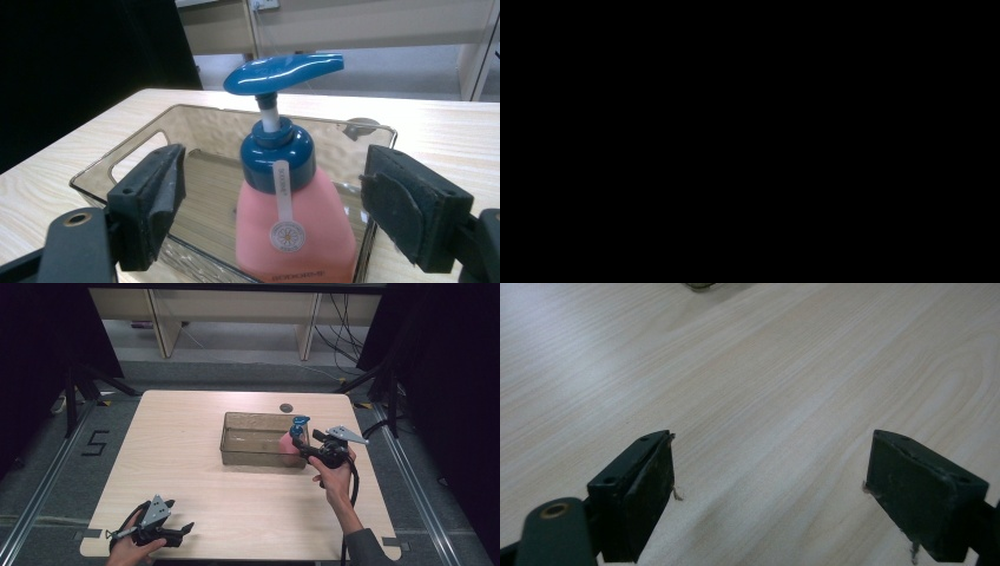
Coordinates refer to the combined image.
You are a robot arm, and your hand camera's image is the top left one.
Estimate, in the real 3D scene, the distance from the bottle at <295, 224> to the spot at <44, 60>.
Options: 117.2 cm | 182.6 cm
117.2 cm
Would you say the spot at <274, 210> is behind the spot at <70, 178>, depth-wise, from the camera's view?
Options: Yes | No
No
whats closer to the camera the spot at <44, 60> or the bottle at <295, 224>
Options: the bottle at <295, 224> | the spot at <44, 60>
the bottle at <295, 224>
For this image, is the camera closer to the spot at <468, 72> or not, when compared with the spot at <30, 56>?
Options: No | Yes
No
Report the depth value at the spot at <92, 14>.
Options: 108.9 cm | 162.6 cm | 242.9 cm | 362.9 cm
108.9 cm
What's the camera depth reading for the spot at <388, 222>?
Options: 4.2 cm | 8.4 cm
8.4 cm
